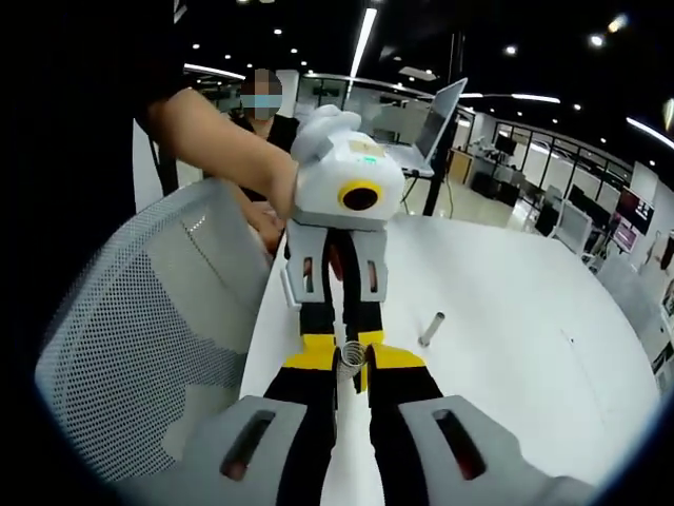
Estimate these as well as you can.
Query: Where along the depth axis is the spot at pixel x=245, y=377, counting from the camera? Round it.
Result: approximately 8 in
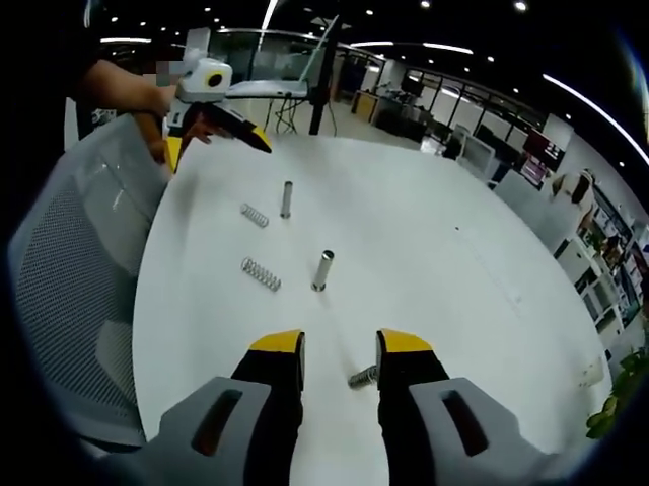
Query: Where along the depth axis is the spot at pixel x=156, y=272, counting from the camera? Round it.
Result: approximately 8 in
